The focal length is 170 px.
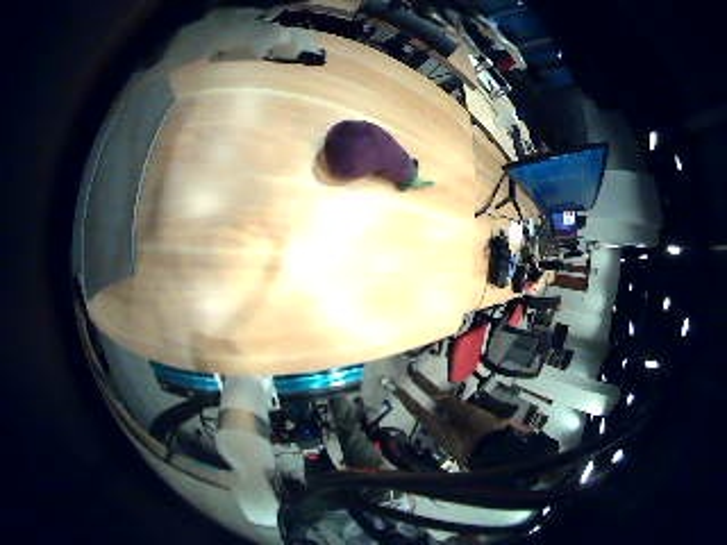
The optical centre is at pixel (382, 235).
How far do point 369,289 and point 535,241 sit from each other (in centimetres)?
129.8

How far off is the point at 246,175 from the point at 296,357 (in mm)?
300

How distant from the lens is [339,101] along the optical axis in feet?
0.806

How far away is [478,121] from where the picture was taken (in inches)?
22.60

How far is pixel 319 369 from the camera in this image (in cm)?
26.2

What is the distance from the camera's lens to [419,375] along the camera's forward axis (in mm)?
1276

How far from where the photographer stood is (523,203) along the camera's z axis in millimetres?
858

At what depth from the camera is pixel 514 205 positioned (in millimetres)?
767

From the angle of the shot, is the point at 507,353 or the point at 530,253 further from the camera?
the point at 507,353

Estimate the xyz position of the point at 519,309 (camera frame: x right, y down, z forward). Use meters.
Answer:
(1.652, 0.729, 1.598)

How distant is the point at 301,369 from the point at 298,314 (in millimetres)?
111

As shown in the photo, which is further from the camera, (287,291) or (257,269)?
(287,291)

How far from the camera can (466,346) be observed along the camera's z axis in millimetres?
1006

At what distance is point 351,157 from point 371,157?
29 mm

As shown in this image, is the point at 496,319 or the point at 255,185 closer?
the point at 255,185

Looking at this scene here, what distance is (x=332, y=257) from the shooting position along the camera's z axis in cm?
26.7

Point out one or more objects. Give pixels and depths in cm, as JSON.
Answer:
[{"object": "wooden table", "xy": [285, 262], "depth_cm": 23.1}]

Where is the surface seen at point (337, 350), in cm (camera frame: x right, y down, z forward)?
(-7.9, 18.7, 27.8)
